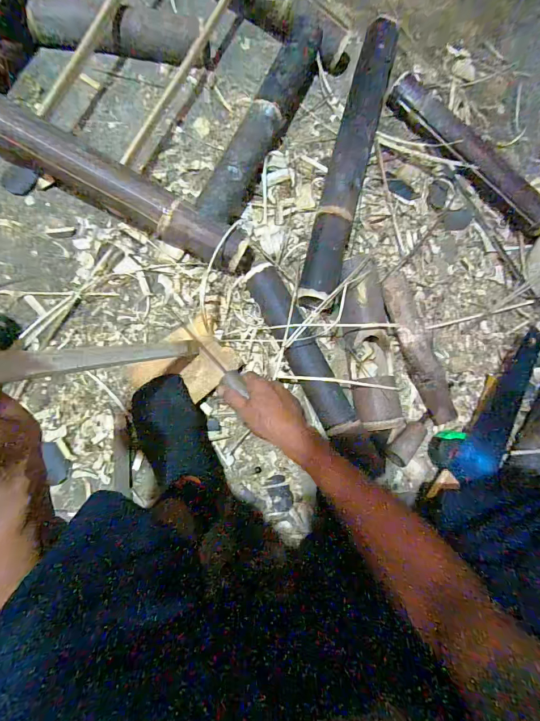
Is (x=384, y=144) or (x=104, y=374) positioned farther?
(x=384, y=144)

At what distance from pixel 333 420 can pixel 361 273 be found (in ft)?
0.84

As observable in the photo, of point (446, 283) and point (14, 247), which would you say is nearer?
point (14, 247)

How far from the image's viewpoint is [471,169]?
69.1 centimetres

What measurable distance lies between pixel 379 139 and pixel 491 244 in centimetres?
31.1

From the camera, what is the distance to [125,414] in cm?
57.8

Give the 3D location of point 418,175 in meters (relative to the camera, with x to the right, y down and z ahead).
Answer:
(0.297, -0.369, 0.695)

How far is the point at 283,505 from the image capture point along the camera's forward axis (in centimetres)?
60.3

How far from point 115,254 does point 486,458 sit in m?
0.77

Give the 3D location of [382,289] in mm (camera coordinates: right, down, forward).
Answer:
(204, -129, 629)

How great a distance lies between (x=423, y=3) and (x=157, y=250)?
0.82 meters

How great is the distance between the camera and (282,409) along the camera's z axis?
47.6 centimetres

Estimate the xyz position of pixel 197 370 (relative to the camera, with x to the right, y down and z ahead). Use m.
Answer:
(-0.118, 0.016, 0.569)

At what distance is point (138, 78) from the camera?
2.067ft

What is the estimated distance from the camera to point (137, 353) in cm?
58.9

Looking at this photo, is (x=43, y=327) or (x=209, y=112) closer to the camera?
(x=43, y=327)

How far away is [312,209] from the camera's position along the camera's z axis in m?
0.65

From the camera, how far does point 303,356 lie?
62.0cm

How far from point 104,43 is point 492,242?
2.572ft

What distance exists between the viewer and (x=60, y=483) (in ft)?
1.82

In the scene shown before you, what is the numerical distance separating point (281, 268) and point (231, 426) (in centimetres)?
29.7
